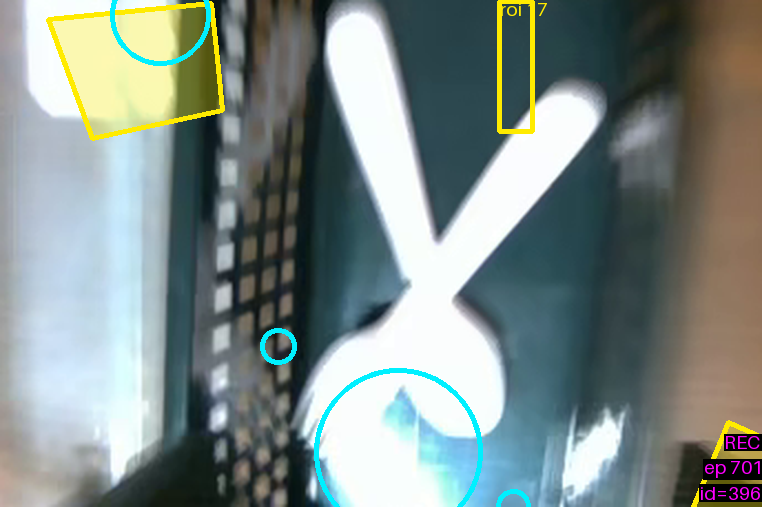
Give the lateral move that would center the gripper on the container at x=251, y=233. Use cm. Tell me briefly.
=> Just about 6.0 centimetres left.
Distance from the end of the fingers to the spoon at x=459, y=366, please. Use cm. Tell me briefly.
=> 17.2 centimetres away.
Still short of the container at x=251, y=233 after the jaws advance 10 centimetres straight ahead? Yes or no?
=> Yes.
